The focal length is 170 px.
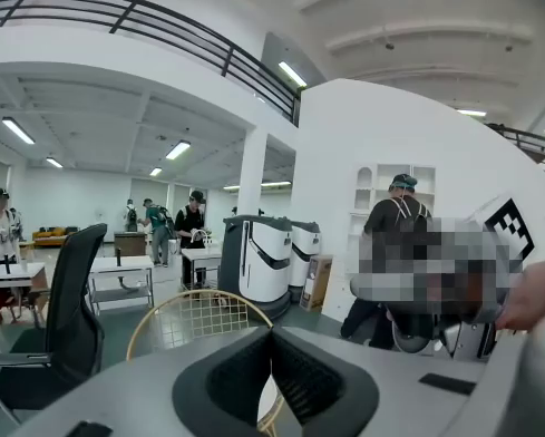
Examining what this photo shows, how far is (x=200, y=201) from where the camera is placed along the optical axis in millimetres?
2457

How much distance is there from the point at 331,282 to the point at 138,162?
5971 mm

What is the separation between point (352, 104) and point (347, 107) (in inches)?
3.89

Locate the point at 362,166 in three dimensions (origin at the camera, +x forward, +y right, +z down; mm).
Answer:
(1987, 1132, -676)

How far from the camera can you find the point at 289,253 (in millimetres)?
1812

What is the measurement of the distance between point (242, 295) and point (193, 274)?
853 millimetres

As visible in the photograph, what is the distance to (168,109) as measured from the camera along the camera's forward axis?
6.986 feet

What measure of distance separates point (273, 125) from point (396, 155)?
175.9cm

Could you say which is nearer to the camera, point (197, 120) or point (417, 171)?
point (417, 171)

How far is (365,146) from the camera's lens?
208.2 cm

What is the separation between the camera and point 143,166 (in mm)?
4471

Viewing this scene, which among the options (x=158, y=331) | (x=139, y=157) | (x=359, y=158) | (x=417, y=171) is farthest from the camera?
(x=139, y=157)

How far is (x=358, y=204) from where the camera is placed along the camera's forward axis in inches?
80.38

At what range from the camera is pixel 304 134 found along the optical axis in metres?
2.839

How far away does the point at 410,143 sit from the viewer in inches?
66.13

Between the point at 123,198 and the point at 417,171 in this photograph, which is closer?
the point at 417,171

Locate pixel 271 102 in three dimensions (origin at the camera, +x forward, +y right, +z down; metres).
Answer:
(2.669, -0.009, -2.015)

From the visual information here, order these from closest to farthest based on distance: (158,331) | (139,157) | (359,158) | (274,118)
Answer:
(158,331), (359,158), (274,118), (139,157)

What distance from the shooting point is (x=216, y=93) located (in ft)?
5.790

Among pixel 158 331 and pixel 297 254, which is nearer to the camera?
pixel 158 331

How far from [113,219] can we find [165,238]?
2830 mm

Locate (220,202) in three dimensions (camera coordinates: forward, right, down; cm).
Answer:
(497.2, -157.2, -50.8)

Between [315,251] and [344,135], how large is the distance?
68.60 inches
